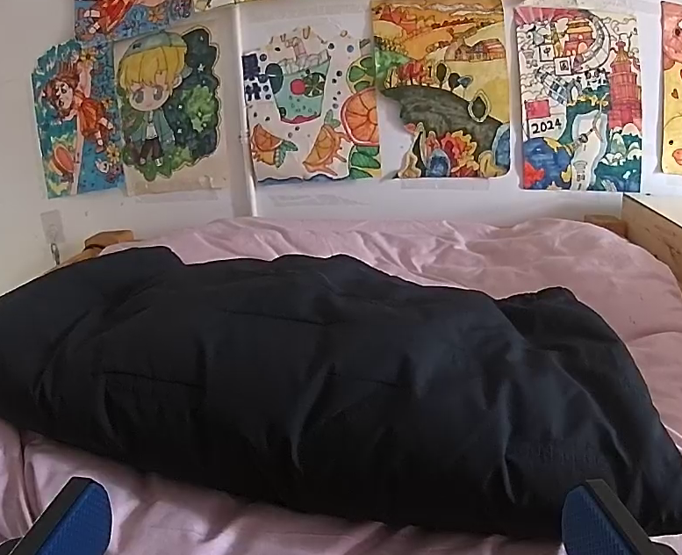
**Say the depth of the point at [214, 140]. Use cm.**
About 110.8cm from the camera.

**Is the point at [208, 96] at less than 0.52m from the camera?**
nope

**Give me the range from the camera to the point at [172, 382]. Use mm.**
About 300mm.

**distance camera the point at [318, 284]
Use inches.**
The depth is 14.8in.

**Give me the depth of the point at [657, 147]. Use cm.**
95.6cm or so.

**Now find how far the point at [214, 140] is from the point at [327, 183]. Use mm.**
Just about 259mm.

